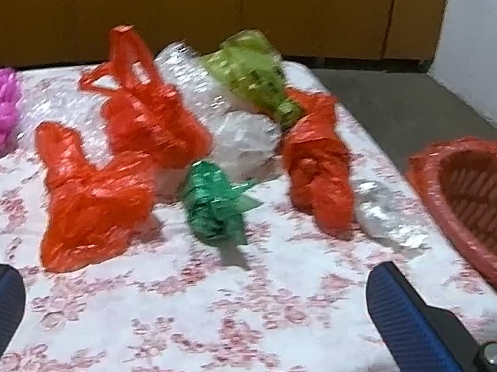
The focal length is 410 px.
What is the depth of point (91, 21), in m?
1.745
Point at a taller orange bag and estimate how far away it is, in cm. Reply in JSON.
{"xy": [145, 114], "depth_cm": 36.1}
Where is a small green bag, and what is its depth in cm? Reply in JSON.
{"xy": [217, 202], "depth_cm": 32.1}
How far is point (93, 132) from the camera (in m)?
0.471
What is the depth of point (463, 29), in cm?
177.6
